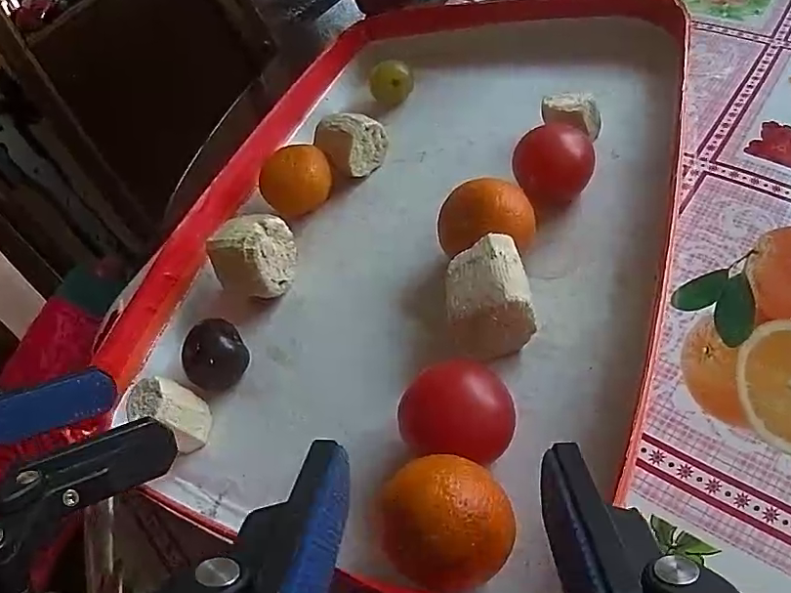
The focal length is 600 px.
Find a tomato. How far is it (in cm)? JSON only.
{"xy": [454, 407], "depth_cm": 15.9}
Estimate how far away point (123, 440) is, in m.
0.155
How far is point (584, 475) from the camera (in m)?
0.105
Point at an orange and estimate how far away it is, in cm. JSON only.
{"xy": [449, 523], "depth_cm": 13.2}
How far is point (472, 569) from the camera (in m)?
0.131
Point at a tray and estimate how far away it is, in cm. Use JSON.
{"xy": [362, 315], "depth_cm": 22.8}
